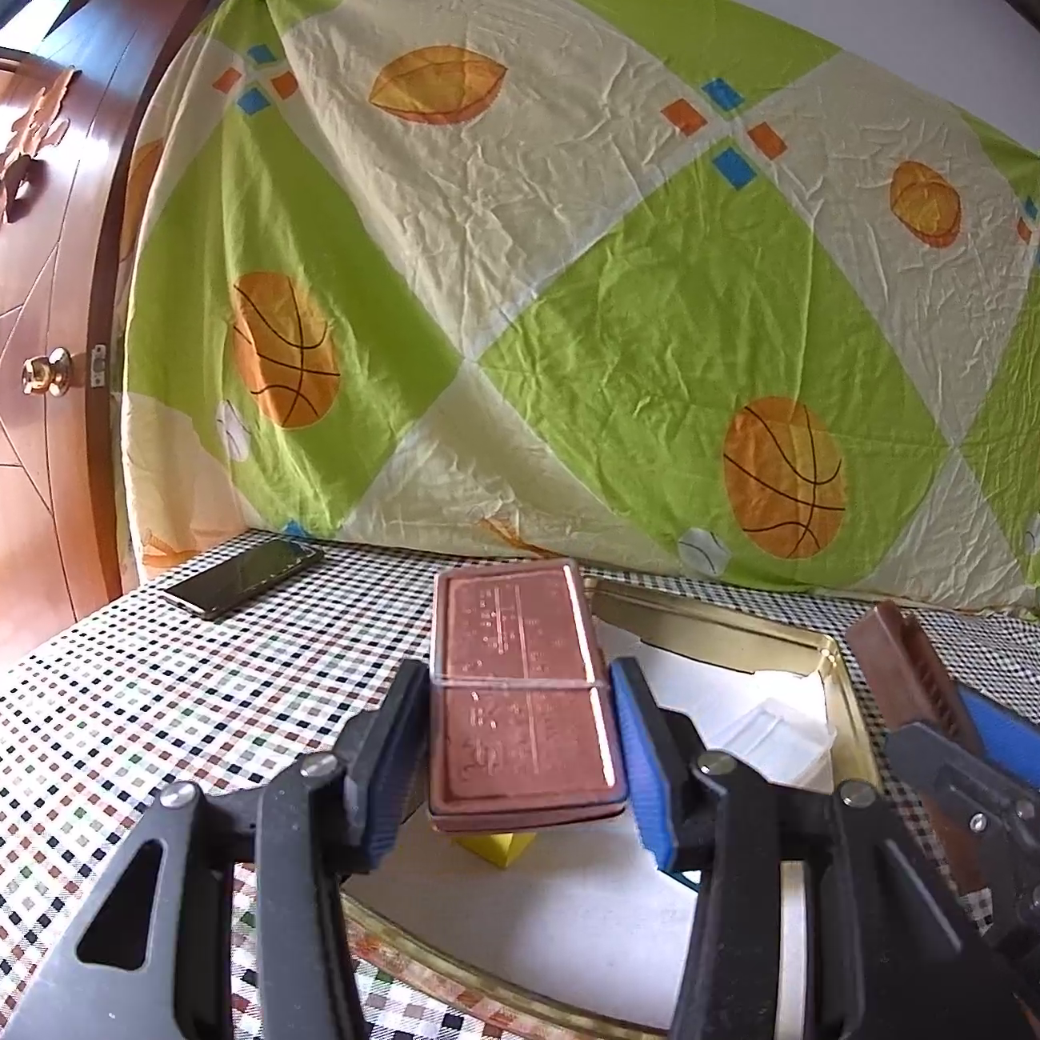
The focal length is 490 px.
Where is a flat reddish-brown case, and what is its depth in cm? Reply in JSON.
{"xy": [520, 689], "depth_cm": 11.0}
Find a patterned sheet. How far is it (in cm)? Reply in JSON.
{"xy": [612, 321], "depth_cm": 39.8}
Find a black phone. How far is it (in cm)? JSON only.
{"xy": [244, 575], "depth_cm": 39.2}
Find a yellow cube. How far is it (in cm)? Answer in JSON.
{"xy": [496, 846], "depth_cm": 16.3}
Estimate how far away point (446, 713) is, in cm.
10.6
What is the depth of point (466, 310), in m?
0.410
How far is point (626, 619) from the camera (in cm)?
35.6
